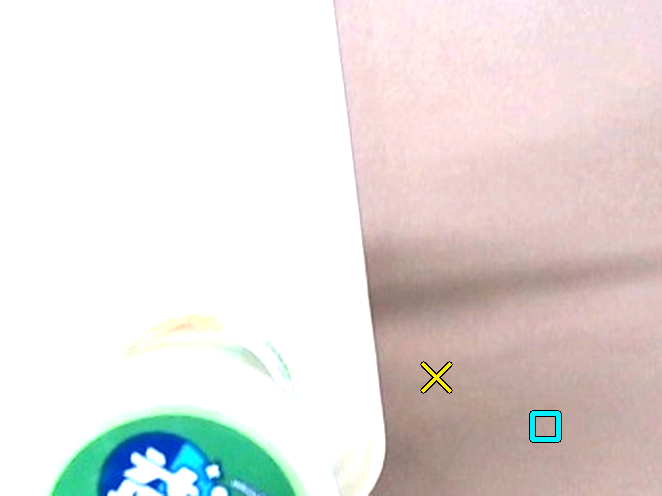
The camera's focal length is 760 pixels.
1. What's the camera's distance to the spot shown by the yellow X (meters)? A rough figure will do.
Depth: 0.28 m.
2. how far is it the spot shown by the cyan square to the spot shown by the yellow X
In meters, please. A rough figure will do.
My estimate is 0.04 m.
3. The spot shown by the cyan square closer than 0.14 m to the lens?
no
